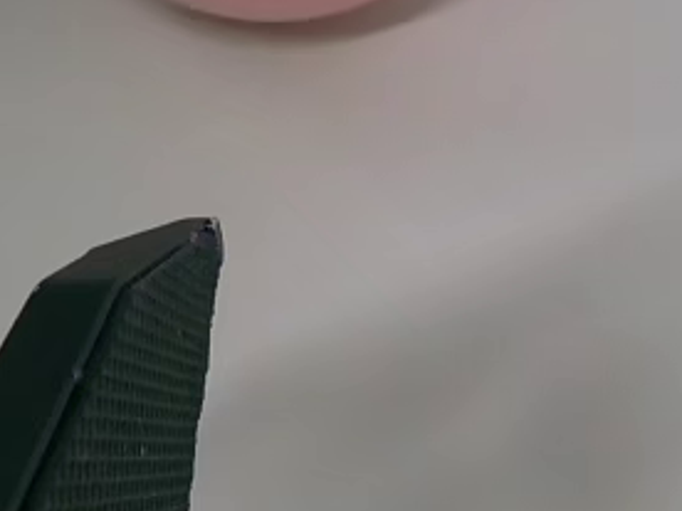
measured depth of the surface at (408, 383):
23 centimetres
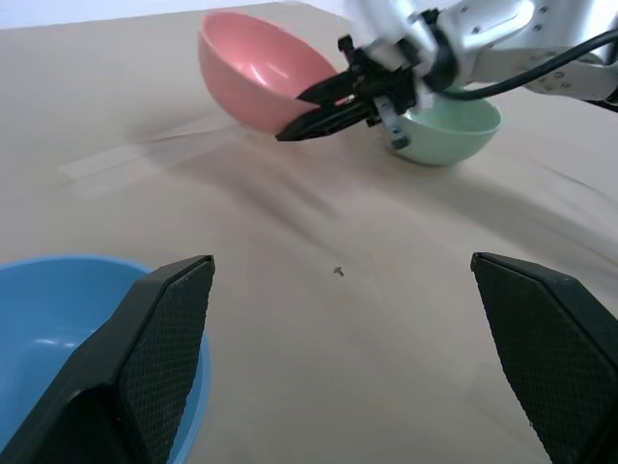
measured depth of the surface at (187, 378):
8 centimetres
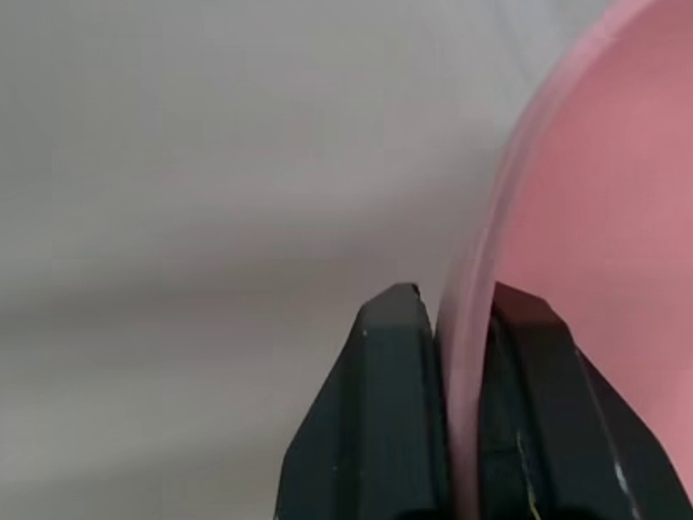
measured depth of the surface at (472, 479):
7 centimetres
